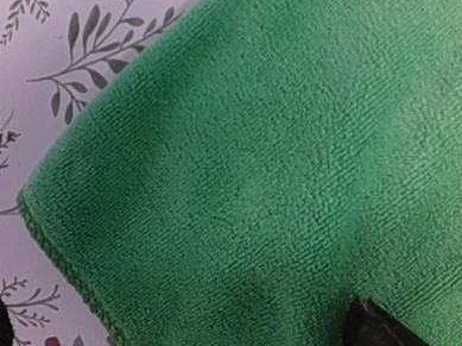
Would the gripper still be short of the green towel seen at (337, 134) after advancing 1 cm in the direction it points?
Yes.
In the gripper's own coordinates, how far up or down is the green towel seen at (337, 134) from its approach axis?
4.2 cm up.
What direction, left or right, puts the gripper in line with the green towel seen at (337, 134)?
right
